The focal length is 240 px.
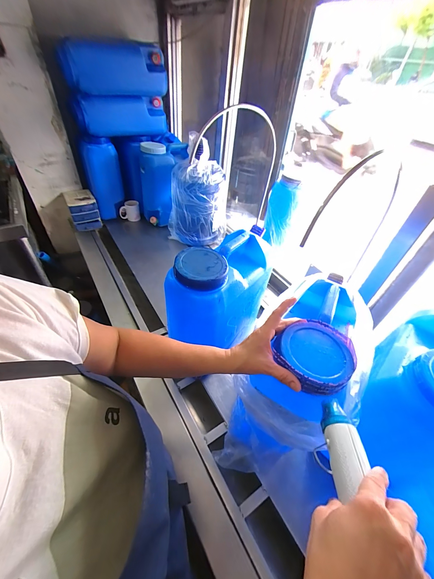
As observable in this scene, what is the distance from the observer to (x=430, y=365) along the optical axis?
401 millimetres

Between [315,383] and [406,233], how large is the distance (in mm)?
513

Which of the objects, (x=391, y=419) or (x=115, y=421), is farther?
(x=391, y=419)

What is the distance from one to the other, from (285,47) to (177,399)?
62.63 inches

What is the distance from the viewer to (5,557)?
142 mm

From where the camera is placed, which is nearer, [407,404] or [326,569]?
[326,569]

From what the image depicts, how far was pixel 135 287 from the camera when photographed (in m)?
1.189

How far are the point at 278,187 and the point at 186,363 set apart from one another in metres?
0.958

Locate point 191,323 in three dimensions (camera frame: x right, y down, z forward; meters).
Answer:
(-0.061, 0.083, 0.576)

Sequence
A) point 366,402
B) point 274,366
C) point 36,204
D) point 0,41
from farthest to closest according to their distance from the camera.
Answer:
point 36,204
point 0,41
point 366,402
point 274,366

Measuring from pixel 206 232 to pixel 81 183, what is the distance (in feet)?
2.524

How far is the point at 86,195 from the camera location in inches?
52.59

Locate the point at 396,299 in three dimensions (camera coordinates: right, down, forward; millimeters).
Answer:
(527, 29, 702)

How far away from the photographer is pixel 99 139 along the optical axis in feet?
3.863

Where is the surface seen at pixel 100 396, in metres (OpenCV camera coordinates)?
(-0.126, 0.116, 0.258)

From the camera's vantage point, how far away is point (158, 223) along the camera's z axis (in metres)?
1.448

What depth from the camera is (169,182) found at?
4.209ft

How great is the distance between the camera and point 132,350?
1.295 ft

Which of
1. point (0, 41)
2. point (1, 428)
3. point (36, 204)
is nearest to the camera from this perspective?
point (1, 428)

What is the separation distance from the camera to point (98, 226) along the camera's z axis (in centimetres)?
139.0

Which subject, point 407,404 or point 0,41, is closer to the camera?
point 407,404

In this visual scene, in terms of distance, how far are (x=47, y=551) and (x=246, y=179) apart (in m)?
1.450

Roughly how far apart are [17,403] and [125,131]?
1.382 metres
